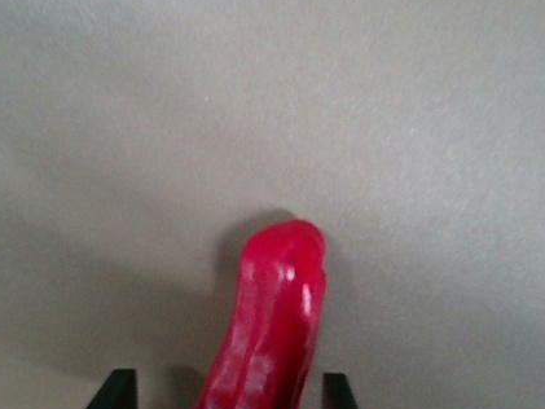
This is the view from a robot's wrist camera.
Depth of the point at (438, 89) from the viewer? Reply in plain English. Depth: 15.9 centimetres.
Depth of the point at (43, 197) from the viewer? Reply in plain English. Depth: 15.7 centimetres.
Depth of the point at (16, 183) from the viewer? Reply in plain English. Depth: 15.6 centimetres.
Depth of the point at (299, 104) from the viewer? Reply in plain English. Depth: 15.7 centimetres.
Depth of the point at (369, 306) from the viewer? Reply in plain English. Depth: 17.0 centimetres.
